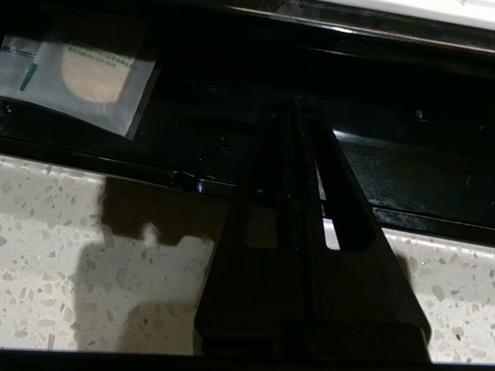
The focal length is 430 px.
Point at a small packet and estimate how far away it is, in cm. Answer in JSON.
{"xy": [86, 77], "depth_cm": 14.0}
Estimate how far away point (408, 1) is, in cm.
9.5
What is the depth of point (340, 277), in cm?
7.5
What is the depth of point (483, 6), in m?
0.095
